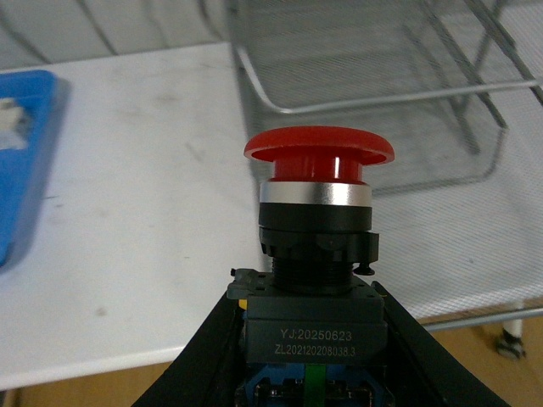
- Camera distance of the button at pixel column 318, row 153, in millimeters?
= 79
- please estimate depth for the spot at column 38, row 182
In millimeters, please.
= 422
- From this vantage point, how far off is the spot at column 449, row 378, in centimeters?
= 6.3
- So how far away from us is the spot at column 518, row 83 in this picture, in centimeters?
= 26.5
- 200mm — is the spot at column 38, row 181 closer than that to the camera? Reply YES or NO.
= NO.
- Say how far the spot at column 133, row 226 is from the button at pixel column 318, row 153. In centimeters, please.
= 35.2
